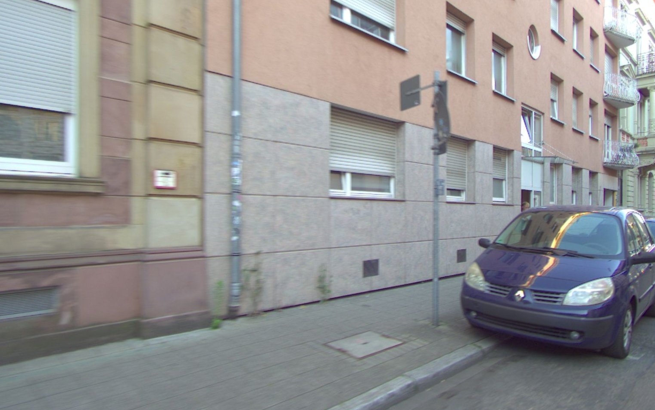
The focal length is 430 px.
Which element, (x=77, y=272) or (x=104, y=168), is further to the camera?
(x=104, y=168)

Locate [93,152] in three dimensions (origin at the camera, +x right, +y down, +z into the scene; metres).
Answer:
(-2.42, -0.53, 4.42)

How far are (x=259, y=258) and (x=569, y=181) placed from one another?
13.0m

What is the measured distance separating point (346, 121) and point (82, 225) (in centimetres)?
437

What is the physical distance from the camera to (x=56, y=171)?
441 cm

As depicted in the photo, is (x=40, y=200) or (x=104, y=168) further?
(x=104, y=168)

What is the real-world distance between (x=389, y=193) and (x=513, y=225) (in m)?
2.62

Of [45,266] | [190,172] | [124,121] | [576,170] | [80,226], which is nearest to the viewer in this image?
[45,266]

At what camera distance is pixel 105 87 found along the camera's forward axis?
14.9ft

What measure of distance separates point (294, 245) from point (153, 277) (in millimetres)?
2089

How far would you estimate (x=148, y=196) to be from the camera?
4756 mm

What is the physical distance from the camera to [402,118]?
8.19m

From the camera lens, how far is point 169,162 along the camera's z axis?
4.85 metres

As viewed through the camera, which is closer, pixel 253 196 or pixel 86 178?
pixel 86 178

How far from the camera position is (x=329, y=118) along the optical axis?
6689 millimetres

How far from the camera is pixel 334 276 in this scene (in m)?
6.69

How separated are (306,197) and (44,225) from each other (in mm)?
3301

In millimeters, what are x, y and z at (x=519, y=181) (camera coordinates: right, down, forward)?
(5286, -601, 11792)

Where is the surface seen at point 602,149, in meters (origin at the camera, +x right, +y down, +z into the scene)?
(11.33, -2.17, 17.72)

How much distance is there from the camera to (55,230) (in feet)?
13.6

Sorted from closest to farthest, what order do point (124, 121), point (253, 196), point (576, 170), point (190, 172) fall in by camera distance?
point (124, 121), point (190, 172), point (253, 196), point (576, 170)

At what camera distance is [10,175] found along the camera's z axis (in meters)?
3.89

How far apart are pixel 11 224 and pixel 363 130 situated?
5.28 metres
